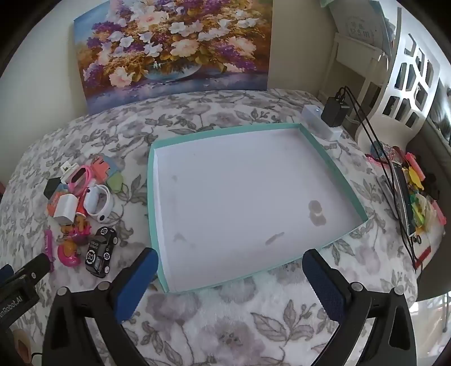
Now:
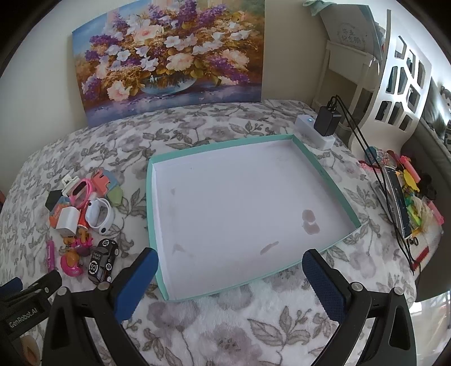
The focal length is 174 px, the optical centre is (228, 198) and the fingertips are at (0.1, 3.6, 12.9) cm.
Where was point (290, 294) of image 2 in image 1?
[295, 287]
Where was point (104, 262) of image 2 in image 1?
[102, 251]
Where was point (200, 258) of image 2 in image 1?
[202, 248]
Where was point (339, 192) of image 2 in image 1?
[346, 183]
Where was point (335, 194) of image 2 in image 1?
[343, 186]
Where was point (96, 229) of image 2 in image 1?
[95, 217]
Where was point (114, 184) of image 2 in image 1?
[114, 170]
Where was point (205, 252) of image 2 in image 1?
[207, 242]
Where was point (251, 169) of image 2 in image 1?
[256, 157]
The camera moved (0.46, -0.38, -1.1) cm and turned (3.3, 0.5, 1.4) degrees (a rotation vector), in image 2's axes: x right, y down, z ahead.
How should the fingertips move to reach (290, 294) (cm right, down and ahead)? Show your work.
In image 1: (295, 287)
Lens distortion: too large to triangulate
Depth ~ 18.6 cm
Right of the camera ~ 7.8 cm
Down from the camera ~ 12.2 cm
From the fingertips = (right, down, depth) - fingertips = (7.8, 12.2, 18.6) - (0.1, 3.6, 12.9) = (7.7, 8.6, 5.7) cm
If I closed now, would that point be between the fingertips? no
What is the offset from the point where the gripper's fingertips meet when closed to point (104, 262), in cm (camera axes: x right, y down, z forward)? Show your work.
In image 1: (102, 251)
Lens distortion: too large to triangulate
Depth ~ 17.9 cm
Right of the camera ~ -16.7 cm
Down from the camera ~ 8.7 cm
From the fingertips = (right, down, depth) - fingertips = (-16.7, 8.7, 17.9) - (0.1, 3.6, 12.9) = (-16.8, 5.1, 5.0) cm
If I closed now, would that point be between the fingertips? no
